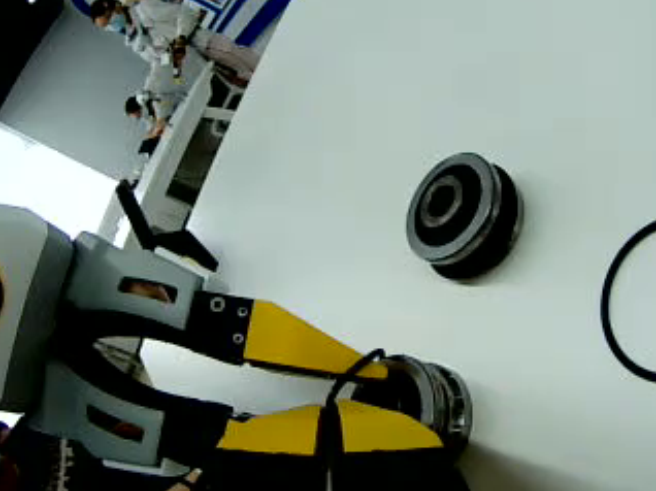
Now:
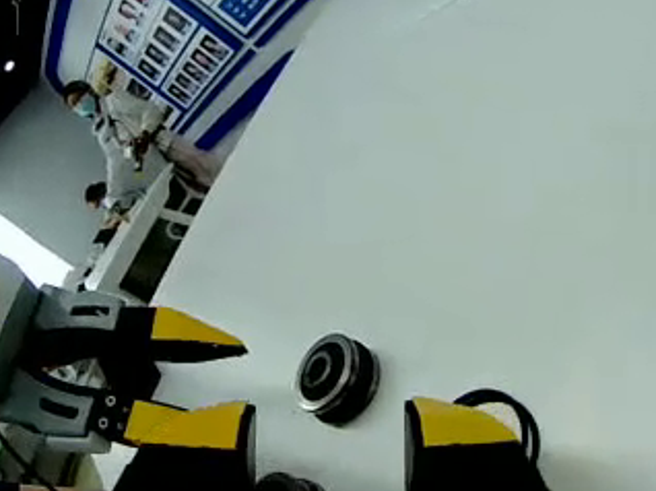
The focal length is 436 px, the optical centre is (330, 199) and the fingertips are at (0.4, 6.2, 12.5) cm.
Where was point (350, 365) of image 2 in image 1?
[490, 192]
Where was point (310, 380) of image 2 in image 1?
[432, 218]
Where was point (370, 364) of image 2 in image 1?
[512, 194]
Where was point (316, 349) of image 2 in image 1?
[435, 176]
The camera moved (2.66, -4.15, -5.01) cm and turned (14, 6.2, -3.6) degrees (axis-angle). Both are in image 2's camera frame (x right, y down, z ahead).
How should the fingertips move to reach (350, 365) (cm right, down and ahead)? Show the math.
Same point in image 1: (490, 192)
Lens distortion: small
Corrected for the turn = (490, 192) rotated by (-14, -6.2, 3.6) degrees = (439, 307)
Parallax in x = 439 - 350 = 89 px
Pixels from centre = 439 - 330 = 109 px
Depth = (focal length × move right - pixels from centre × move ahead) / parallax = (436 × 2.66 - 109 × (-5.01)) / 89 = (1159.76 - (-546.09)) / 89 = 1705.85 / 89 = 19.2 cm
Right of the camera ≈ 0.9 cm
Down from the camera ≈ 7.7 cm
From the fingertips = (right, down, depth) - fingertips = (0.9, 7.7, 19.2) - (0.4, 6.2, 12.5) = (0.5, 1.5, 6.7) cm
Between the fingers? no
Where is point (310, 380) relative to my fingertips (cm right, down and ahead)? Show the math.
Same point in image 1: (432, 218)
Lens distortion: small
Corrected for the turn = (432, 218) rotated by (-14, -6.2, 3.6) degrees = (382, 332)
Parallax in x = 382 - 310 = 72 px
Pixels from centre = 382 - 330 = 52 px
Depth = (focal length × move right - pixels from centre × move ahead) / parallax = (436 × 2.66 - 52 × (-5.01)) / 72 = (1159.76 - (-260.52)) / 72 = 1420.28 / 72 = 19.7 cm
Right of the camera ≈ -0.9 cm
Down from the camera ≈ 8.7 cm
From the fingertips = (right, down, depth) - fingertips = (-0.9, 8.7, 19.7) - (0.4, 6.2, 12.5) = (-1.3, 2.5, 7.2) cm
Between the fingers? no
